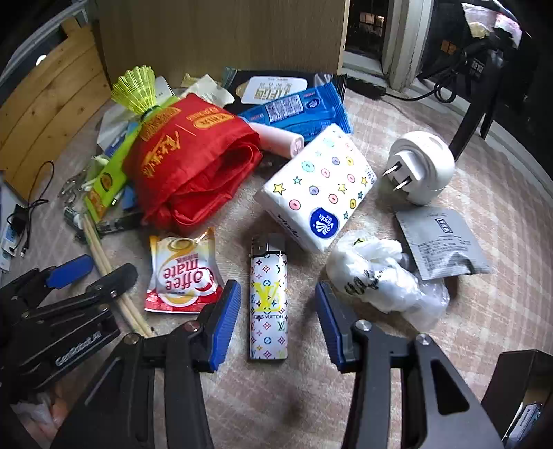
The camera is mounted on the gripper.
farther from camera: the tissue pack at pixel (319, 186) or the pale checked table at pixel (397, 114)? The pale checked table.
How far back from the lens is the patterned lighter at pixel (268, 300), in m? Roughly 0.122 m.
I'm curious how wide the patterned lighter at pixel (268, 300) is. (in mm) Roughly 23 mm.
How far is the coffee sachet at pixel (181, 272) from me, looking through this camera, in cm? Roughly 13.3 cm.
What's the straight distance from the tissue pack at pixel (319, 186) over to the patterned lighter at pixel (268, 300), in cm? Roughly 7.3 cm.
